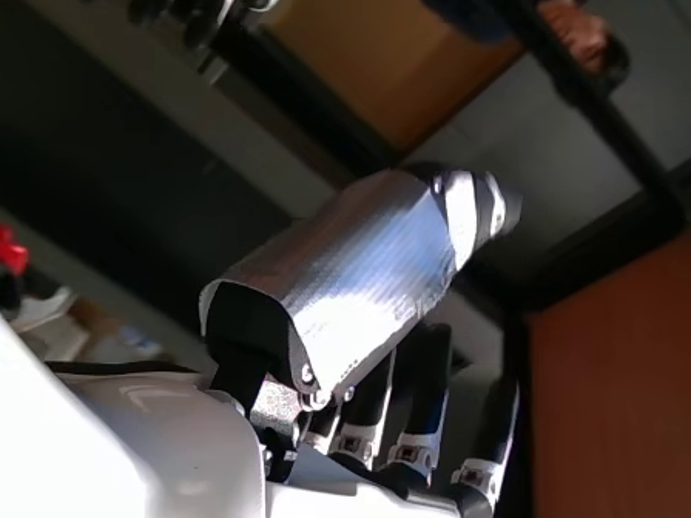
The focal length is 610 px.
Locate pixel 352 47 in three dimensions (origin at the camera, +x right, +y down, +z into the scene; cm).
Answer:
(3.1, -83.2, 244.1)

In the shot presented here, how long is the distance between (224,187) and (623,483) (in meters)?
2.151

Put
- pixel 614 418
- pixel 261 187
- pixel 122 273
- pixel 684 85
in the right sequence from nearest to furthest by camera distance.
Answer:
1. pixel 614 418
2. pixel 684 85
3. pixel 261 187
4. pixel 122 273

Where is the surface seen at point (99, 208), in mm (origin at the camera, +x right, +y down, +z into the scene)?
(-1092, -219, 2806)

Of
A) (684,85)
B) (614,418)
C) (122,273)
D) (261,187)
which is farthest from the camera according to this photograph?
(122,273)

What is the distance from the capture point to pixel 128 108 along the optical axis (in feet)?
7.939

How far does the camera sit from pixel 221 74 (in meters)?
2.191

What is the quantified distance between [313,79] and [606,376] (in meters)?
2.108

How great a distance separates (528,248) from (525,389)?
74.96 inches

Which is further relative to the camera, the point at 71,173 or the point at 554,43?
the point at 71,173

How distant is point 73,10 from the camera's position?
7.026 ft

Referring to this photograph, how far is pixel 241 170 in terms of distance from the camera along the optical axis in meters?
2.378

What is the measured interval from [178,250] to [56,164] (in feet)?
2.006

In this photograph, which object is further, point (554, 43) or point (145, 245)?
point (145, 245)

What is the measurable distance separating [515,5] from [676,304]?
0.387 meters

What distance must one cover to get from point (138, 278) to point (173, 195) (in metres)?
0.542

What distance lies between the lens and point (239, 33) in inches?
30.56

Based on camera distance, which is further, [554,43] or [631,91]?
[631,91]

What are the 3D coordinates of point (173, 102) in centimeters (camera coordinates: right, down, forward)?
(-61.6, -56.1, 227.4)

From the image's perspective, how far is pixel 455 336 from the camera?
264.9 centimetres

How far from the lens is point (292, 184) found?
2353 mm

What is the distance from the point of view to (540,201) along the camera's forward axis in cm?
247.1

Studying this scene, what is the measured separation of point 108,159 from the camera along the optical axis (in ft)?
8.602
